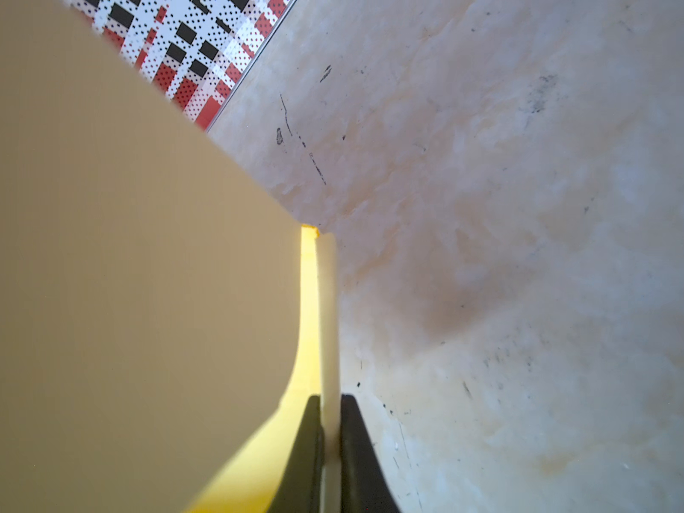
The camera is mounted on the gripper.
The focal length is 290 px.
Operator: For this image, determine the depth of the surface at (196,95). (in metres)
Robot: 0.452
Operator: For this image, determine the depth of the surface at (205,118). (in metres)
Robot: 0.479
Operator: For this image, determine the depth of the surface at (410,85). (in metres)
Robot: 0.217
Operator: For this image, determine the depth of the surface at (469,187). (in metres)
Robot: 0.178
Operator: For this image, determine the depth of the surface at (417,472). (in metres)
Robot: 0.167
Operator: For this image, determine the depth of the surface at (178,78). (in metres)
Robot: 0.422
